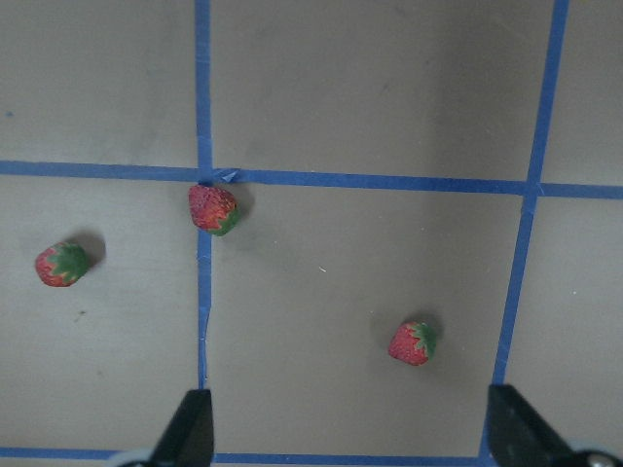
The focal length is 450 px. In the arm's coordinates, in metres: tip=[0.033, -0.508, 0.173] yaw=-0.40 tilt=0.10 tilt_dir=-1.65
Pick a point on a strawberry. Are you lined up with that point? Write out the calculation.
Strawberry: pixel (412, 345)
Going straight down, the gripper lands at: (323, 264)
Gap right in the picture ≈ 0.062 m
Gap up in the picture ≈ -0.056 m
Picture right, in the arm's axes = (cos(yaw), sin(yaw)) = (cos(-0.40), sin(-0.40)) = (0.921, -0.389)
Picture up, in the arm's axes = (-sin(yaw), cos(yaw)) = (0.389, 0.921)
Move = gap right × picture right + gap up × picture up = 0.062 × (0.921, -0.389) + (-0.056) × (0.389, 0.921) = (0.035, -0.076) m
Target = tip + move = (0.033, -0.508) + (0.035, -0.076) = (0.068, -0.584) m
Length of the move = √(0.035² + (-0.076)²) = 0.084 m
Lined up (within 0.02 m)? 0.084 ≥ 0.02, so no
